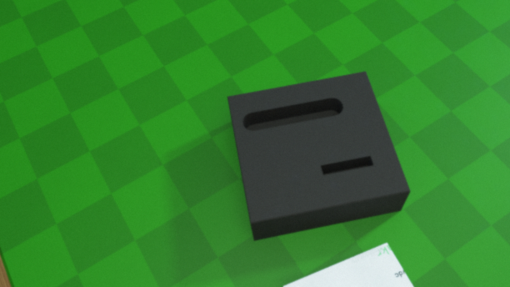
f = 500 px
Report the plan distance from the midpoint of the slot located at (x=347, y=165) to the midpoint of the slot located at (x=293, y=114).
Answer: about 39 mm
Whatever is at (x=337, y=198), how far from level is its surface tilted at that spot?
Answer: about 0 deg
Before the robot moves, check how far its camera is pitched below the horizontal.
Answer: about 61 deg
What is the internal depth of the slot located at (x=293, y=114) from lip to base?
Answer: about 12 mm
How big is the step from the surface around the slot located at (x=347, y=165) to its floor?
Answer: about 10 mm
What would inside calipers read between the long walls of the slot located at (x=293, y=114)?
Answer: about 11 mm
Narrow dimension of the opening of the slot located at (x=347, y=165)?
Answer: about 5 mm
